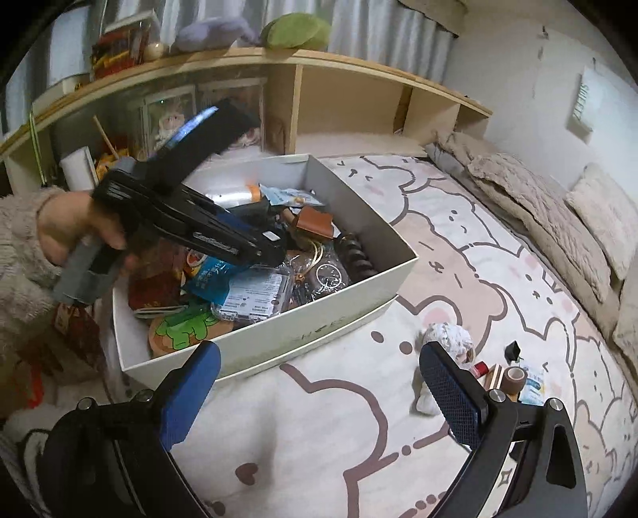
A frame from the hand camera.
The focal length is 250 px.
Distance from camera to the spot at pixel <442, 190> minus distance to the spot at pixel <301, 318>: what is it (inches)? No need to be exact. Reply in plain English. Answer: By about 17 inches.
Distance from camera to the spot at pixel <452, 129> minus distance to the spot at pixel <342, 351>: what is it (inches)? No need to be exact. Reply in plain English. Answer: By about 18 inches.
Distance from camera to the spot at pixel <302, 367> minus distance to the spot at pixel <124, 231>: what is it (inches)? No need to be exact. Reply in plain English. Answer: By about 6 inches.
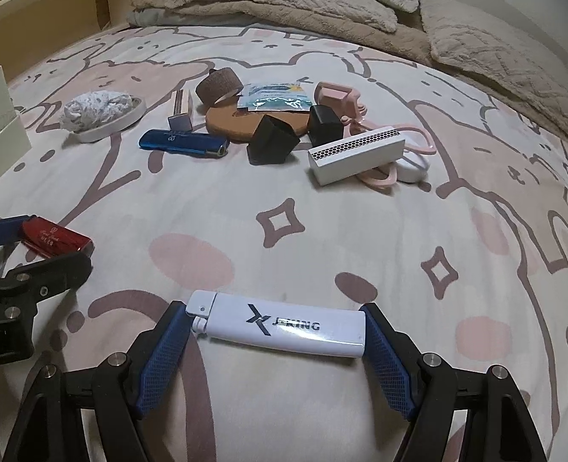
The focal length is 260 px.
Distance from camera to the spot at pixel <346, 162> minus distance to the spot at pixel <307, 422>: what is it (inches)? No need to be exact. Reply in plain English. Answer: By about 3 inches.
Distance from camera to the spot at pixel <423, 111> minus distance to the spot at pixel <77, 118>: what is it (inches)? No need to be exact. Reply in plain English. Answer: By about 4 inches.
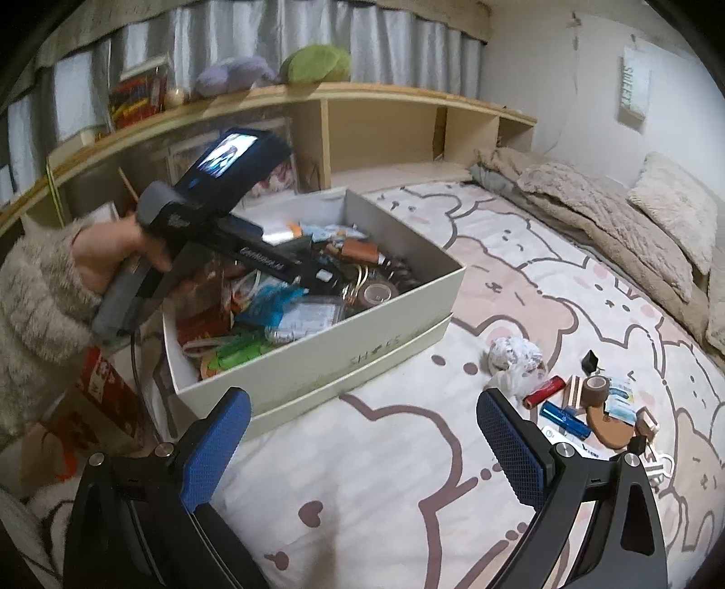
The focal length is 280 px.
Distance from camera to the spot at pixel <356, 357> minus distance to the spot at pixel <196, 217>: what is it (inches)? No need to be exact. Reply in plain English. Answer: By about 4 inches.
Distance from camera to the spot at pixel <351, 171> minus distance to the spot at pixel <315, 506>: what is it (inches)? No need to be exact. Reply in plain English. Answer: By about 24 inches.
